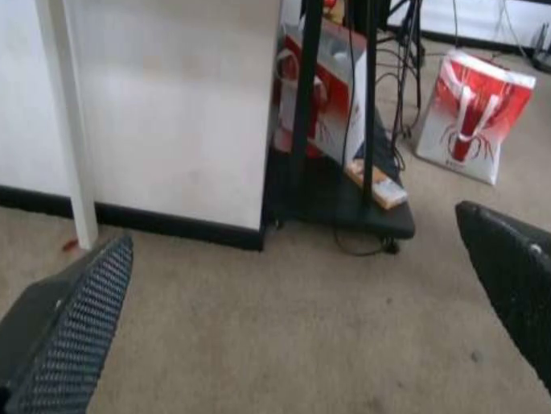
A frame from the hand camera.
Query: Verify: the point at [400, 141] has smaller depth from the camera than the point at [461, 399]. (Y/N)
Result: N
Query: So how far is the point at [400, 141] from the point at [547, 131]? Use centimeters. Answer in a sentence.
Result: The Euclidean distance from the point at [400, 141] to the point at [547, 131] measures 82.9 cm.
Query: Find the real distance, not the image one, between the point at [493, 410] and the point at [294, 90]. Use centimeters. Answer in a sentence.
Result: Going straight from the point at [493, 410] to the point at [294, 90] covers 70.3 cm.
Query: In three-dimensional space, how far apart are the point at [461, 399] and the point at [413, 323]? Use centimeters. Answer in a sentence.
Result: A straight line from the point at [461, 399] to the point at [413, 323] would be 15.9 cm long.
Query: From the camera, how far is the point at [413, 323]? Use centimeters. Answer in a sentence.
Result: In camera coordinates, the point at [413, 323] has a depth of 92.3 cm.
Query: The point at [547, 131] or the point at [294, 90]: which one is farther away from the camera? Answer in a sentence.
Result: Between the point at [547, 131] and the point at [294, 90], the object deeper in the scene is the point at [547, 131].
